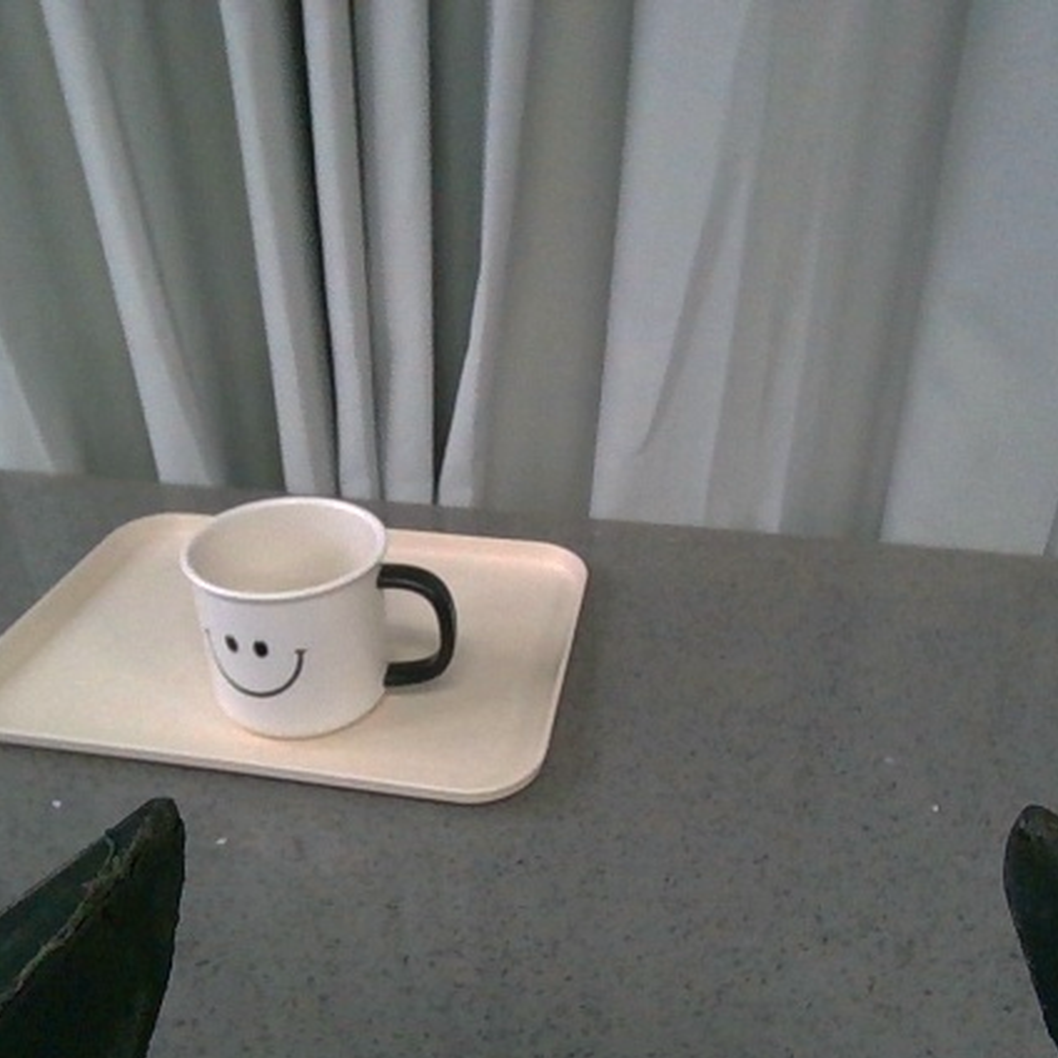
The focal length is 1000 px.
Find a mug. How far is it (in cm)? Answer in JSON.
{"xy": [293, 617], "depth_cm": 43.2}
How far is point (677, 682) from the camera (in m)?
0.53
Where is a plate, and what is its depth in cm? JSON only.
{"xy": [68, 660], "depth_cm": 53.8}
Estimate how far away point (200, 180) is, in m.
0.63
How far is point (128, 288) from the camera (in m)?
0.65
